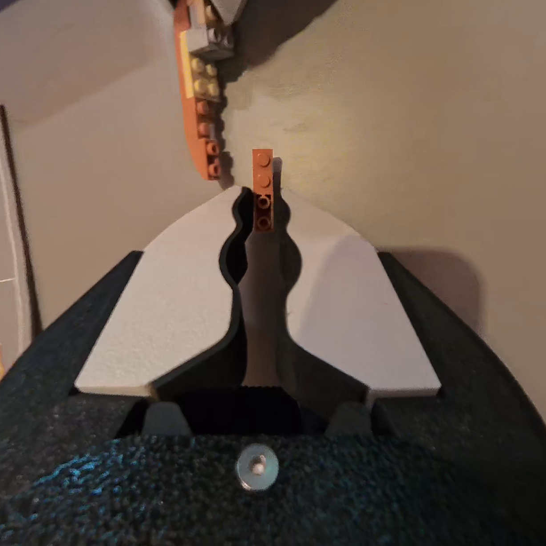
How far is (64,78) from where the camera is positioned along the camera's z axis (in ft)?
0.513

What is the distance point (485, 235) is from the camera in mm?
135

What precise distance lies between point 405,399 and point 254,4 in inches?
6.11

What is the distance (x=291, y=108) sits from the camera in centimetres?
14.0

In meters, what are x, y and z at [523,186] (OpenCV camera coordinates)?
(0.091, -0.033, 0.130)

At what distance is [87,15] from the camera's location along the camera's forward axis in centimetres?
15.0

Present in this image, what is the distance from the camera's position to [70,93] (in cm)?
15.7

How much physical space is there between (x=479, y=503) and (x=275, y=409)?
114 mm

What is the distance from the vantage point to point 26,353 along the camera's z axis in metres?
0.069

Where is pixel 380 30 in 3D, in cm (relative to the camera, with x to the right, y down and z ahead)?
(4.2, -9.6, 12.9)

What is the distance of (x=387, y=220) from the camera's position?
0.141 metres

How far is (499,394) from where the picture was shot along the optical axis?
2.64 inches

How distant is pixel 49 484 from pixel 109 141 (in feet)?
0.480

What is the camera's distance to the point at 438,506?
5.1 cm

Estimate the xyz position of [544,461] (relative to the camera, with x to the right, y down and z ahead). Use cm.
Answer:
(4.0, 2.7, 5.9)
